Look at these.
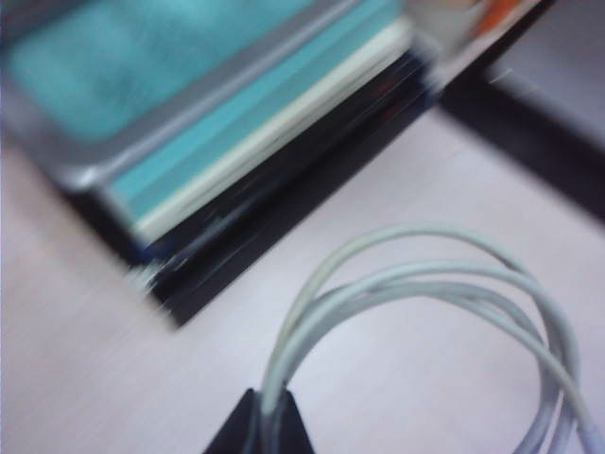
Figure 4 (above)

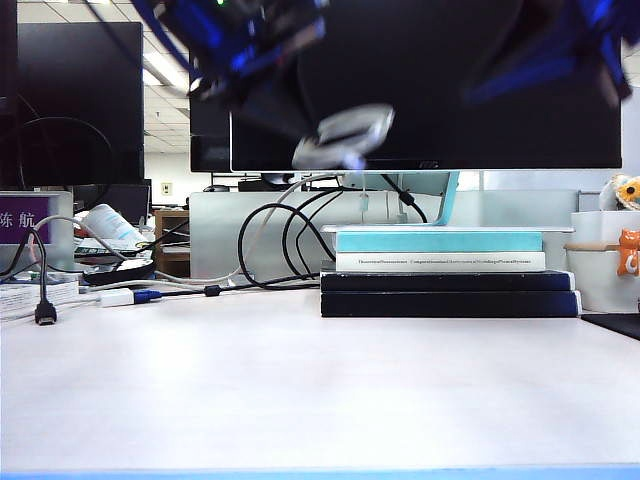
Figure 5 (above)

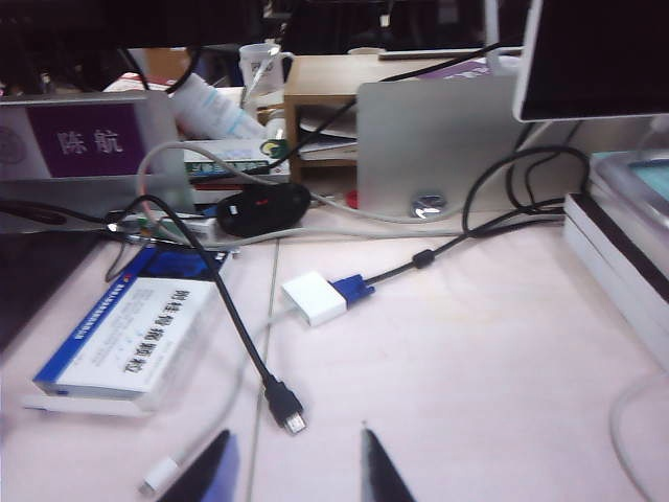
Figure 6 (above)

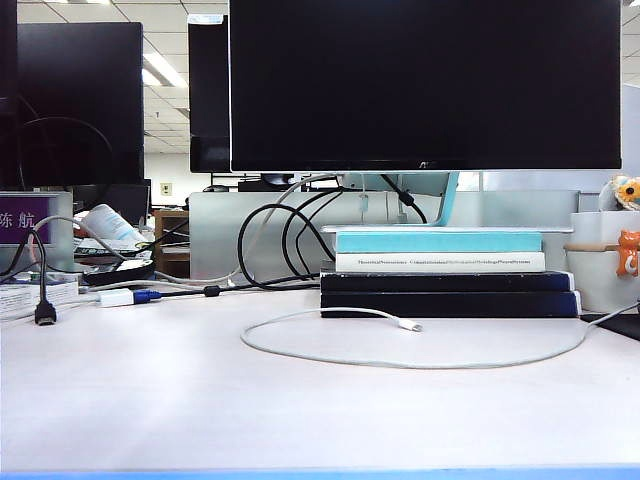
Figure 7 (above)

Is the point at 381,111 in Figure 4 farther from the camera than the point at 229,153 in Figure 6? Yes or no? No
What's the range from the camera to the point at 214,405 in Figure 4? 273 mm
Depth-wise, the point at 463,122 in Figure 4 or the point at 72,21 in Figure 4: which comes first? The point at 72,21 in Figure 4
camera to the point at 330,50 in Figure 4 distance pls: 293 mm
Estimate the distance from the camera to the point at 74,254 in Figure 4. 311 mm
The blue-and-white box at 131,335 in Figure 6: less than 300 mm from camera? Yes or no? No
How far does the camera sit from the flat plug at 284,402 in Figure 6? 351 mm
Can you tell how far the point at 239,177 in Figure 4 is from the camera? 289 mm
